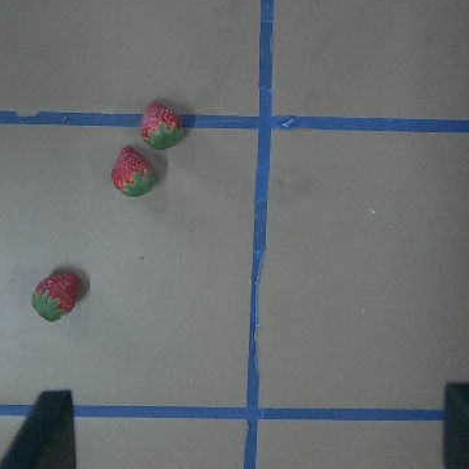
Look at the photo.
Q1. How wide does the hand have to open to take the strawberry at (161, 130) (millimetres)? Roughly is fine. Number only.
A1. 31

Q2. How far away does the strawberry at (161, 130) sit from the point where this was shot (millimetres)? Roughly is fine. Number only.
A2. 437

